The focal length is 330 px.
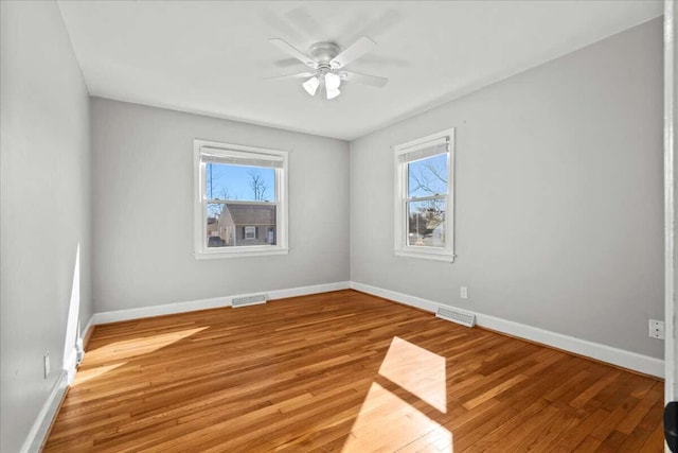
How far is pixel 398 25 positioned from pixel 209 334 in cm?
322

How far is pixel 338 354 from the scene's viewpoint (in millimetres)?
2775

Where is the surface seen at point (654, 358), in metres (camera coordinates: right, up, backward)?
(2.22, -0.92, -2.32)

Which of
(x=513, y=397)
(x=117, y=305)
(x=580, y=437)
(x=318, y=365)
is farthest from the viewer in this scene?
(x=117, y=305)

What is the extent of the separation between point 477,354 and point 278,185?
3.45 meters

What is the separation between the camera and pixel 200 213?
4242 mm

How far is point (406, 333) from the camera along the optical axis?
3.29m

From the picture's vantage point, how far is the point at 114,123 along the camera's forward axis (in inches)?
147

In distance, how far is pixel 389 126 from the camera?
4.73 metres

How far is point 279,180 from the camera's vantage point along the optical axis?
16.2ft

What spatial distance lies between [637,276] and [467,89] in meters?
2.26

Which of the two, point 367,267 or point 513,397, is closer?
point 513,397

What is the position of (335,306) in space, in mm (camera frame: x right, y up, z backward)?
(-50, -1065, -4422)

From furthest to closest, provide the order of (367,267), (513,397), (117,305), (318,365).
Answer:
(367,267), (117,305), (318,365), (513,397)

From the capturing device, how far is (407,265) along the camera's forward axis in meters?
4.44

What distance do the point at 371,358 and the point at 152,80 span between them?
335cm

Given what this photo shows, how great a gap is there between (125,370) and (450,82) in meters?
3.84

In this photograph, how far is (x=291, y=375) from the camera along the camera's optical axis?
7.93 ft

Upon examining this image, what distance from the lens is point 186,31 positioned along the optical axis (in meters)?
2.49

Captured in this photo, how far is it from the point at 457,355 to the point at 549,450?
112cm

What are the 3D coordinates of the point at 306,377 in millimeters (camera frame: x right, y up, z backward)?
(-233, -1086, -2381)

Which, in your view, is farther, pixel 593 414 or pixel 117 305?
pixel 117 305

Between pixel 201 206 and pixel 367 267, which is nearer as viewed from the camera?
pixel 201 206
